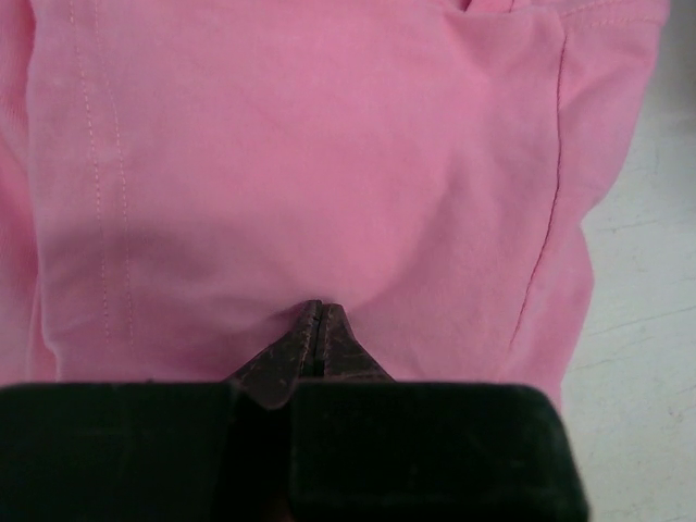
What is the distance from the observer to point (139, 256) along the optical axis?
12.8 cm

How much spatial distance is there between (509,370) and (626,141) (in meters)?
0.104

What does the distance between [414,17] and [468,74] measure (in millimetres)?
28

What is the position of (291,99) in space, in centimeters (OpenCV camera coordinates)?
(-1.6, -5.5, 14.2)

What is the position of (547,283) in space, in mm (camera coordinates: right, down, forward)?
(83, 7, 170)

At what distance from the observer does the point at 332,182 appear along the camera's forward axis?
0.148 m

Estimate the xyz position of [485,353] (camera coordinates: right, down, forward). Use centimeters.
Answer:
(5.6, 3.4, 16.4)

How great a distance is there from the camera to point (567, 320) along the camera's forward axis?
0.176 metres

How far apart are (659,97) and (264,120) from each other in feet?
0.609

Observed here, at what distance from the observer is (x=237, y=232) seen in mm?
135

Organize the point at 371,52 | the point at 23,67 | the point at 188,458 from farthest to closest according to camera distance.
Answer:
the point at 371,52 → the point at 23,67 → the point at 188,458

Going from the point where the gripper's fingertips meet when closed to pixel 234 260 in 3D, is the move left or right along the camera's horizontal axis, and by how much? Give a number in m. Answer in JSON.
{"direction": "left", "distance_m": 0.028}

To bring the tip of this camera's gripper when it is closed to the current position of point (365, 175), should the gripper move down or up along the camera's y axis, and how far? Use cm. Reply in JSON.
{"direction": "up", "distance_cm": 4.8}

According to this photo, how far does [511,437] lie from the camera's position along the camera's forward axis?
32 mm

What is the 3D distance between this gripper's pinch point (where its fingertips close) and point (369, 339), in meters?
0.019

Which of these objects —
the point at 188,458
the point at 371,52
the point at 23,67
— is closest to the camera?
the point at 188,458

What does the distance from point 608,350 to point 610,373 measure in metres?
0.010

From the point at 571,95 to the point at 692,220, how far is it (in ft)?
0.316

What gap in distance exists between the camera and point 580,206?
0.169 meters

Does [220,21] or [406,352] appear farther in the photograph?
[406,352]

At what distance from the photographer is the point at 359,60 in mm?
148

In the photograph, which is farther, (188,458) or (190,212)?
(190,212)

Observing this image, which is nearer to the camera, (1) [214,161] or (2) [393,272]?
(1) [214,161]

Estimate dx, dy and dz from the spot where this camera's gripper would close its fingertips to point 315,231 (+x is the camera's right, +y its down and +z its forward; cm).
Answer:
(-0.3, -2.8, -0.4)

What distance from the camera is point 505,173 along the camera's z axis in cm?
16.4

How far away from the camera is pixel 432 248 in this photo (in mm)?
158

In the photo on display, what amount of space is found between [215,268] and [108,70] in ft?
0.214
